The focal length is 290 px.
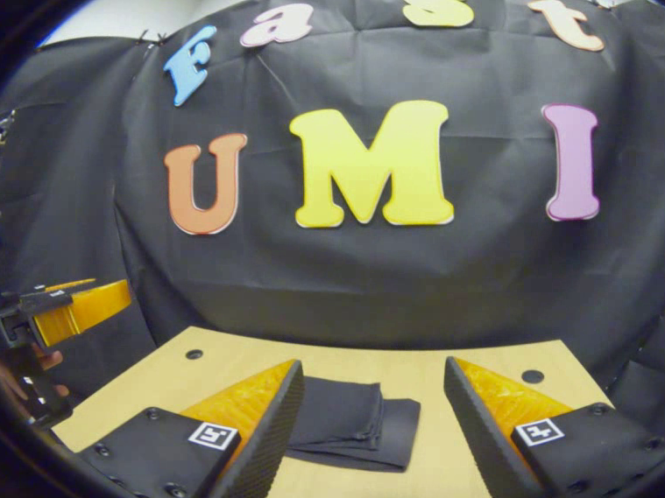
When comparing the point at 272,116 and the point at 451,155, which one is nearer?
the point at 451,155

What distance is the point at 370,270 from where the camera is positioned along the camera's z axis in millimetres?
659

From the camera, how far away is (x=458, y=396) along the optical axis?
107 mm

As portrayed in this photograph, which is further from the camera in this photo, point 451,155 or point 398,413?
point 451,155

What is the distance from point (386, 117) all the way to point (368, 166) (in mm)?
141

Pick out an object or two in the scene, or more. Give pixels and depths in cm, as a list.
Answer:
- folded jeans (354, 424): 38.5 cm
- table (229, 366): 65.7 cm

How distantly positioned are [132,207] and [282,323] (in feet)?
2.246

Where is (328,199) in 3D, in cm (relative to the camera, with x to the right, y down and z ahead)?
(-1.2, -13.4, 65.8)

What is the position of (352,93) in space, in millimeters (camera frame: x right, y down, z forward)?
(36, -436, 596)

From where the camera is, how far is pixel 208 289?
0.851 metres

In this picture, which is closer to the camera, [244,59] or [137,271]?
[244,59]

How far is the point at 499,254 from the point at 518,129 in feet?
1.098

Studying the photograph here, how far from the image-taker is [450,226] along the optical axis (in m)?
0.574

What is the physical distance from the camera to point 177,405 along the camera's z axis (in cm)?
48.0

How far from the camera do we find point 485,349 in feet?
1.991

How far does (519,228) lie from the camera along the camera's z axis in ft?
1.714

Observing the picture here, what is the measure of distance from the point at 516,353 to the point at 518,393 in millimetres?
651

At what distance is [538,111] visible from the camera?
443 mm
